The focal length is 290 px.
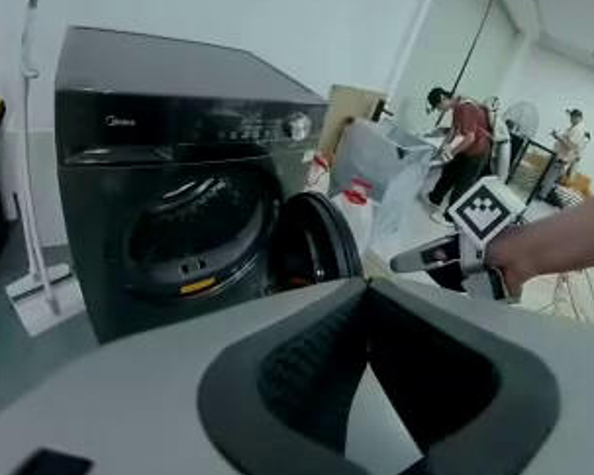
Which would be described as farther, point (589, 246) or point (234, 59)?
point (234, 59)

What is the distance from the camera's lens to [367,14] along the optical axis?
137.2cm

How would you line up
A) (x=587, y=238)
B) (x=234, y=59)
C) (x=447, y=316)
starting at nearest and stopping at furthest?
1. (x=447, y=316)
2. (x=587, y=238)
3. (x=234, y=59)

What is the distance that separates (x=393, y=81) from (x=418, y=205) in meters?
1.365

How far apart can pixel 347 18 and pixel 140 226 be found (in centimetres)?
149.5

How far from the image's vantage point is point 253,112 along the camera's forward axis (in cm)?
58.1

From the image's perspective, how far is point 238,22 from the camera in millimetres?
1065

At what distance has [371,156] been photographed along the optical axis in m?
1.814

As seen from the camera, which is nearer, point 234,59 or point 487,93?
point 234,59

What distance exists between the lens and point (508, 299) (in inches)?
13.17

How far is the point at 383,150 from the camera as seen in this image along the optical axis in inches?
68.07

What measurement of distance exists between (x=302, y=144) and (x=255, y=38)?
0.810m

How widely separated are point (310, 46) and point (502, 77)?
4.260m

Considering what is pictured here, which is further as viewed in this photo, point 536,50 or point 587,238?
point 536,50

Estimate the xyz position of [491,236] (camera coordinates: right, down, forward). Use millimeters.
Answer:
(230, 11, 315)

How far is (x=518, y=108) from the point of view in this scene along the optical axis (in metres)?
2.503

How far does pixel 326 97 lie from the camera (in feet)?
5.475

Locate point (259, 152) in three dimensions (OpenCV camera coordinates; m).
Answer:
(-0.089, -0.189, 0.663)

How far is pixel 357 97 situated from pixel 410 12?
74.1cm

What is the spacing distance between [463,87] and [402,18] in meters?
2.041

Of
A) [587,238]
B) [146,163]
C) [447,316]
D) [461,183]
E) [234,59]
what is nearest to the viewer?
[447,316]

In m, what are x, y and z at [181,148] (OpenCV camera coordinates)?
(-0.225, -0.158, 0.546)

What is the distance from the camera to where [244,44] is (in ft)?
3.792
